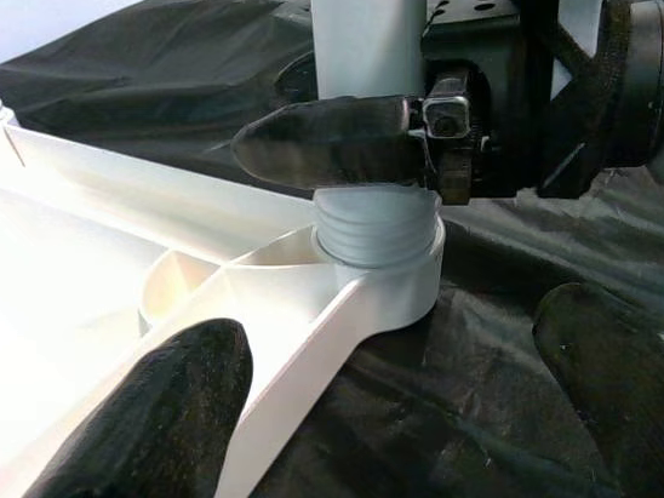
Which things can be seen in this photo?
A white plastic piece with ribs, a pale threaded post, black robot fingers and mechanical parts, and wrinkled black sheeting.

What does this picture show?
A robot hand with black fingers is at a pale threaded post that sits in a round collar at the corner of a white plastic piece, with black sheeting around it.

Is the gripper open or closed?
The two dark fingers at the bottom edge are spread apart, so the gripper at the camera looks open.

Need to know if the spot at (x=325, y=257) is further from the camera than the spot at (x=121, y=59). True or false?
false

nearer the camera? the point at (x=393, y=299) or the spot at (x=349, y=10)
the spot at (x=349, y=10)

